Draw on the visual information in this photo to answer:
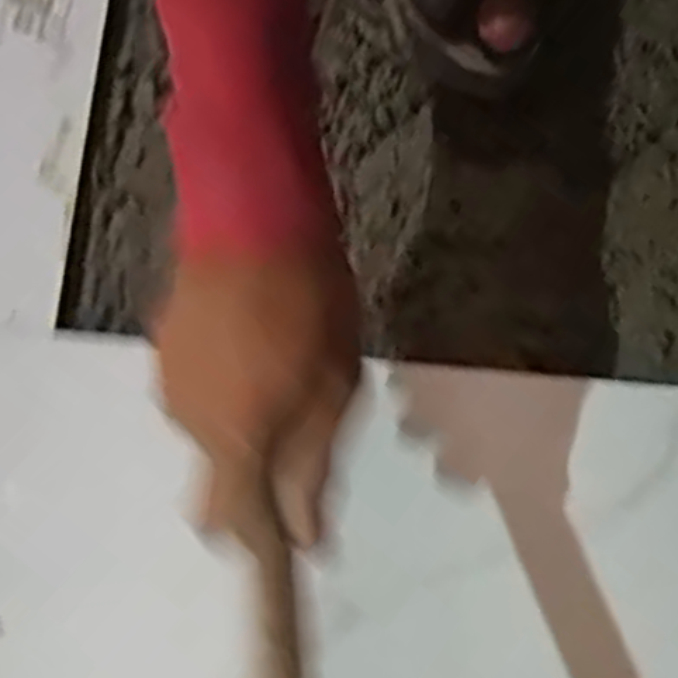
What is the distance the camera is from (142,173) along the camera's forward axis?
1.767ft

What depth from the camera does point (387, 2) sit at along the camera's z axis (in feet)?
1.694

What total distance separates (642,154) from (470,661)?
276 mm

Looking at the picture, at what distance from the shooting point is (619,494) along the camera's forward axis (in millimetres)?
495

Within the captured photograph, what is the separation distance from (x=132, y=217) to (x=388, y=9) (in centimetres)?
18.1

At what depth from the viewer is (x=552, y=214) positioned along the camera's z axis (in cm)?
51.9

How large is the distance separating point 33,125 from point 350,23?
7.24 inches

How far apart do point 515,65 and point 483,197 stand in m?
0.075

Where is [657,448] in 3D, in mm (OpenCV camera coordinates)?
(161, 53, 495)

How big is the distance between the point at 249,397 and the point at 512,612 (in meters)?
0.212

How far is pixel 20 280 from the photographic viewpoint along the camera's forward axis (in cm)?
53.7

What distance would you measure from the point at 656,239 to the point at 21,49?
367 millimetres

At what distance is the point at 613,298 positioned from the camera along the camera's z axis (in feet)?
1.684

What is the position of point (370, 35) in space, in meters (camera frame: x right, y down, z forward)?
(0.018, -0.172, 0.533)

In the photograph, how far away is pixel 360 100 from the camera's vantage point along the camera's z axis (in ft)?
1.749

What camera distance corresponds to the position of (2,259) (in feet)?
1.761

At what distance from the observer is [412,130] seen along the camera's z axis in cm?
53.3

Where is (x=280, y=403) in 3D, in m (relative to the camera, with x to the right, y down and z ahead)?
(-0.021, 0.022, 0.372)
